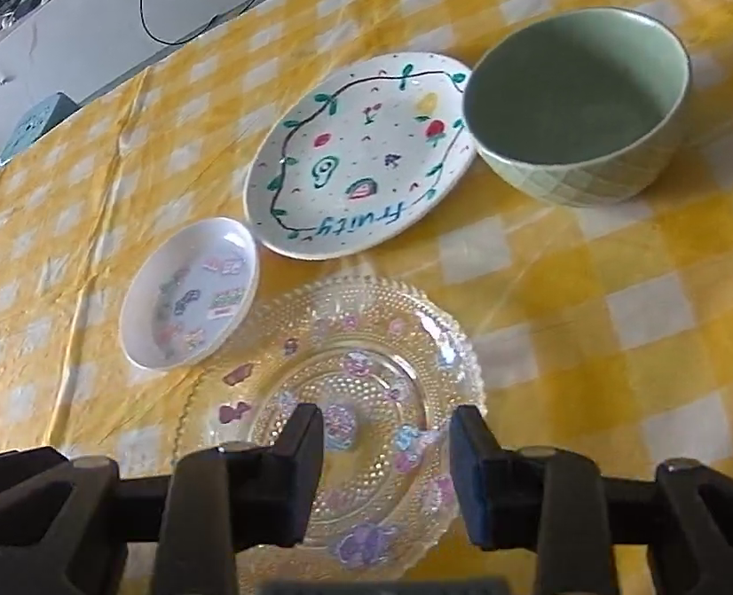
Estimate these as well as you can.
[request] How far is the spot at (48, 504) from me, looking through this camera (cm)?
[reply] 8.0 cm
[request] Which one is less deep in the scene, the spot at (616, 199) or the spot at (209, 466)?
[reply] The spot at (209, 466)
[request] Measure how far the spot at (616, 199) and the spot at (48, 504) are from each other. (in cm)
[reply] 23.6 cm
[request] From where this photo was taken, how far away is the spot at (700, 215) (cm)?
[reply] 25.4 cm
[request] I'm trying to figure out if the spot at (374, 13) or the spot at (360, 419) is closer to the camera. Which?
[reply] The spot at (360, 419)
